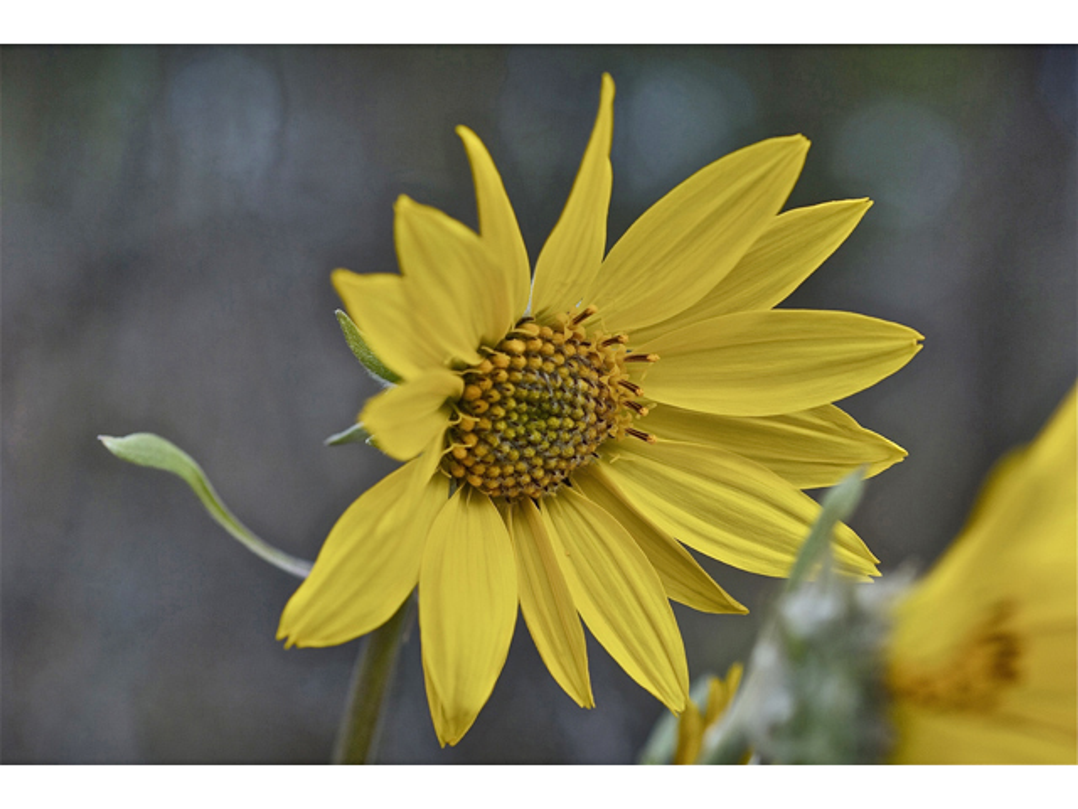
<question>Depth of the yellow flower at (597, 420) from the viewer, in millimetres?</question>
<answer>It's about 123 mm away.</answer>
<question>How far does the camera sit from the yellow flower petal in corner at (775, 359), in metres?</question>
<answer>It's about 0.125 m away.</answer>
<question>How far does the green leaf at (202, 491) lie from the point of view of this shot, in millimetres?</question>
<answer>Estimated at 117 mm.</answer>
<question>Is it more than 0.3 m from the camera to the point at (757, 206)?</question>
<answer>no</answer>
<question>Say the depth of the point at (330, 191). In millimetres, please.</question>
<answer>Depth: 154 mm.</answer>
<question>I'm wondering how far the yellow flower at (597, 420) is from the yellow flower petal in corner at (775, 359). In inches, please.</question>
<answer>Just about 0.8 in.</answer>
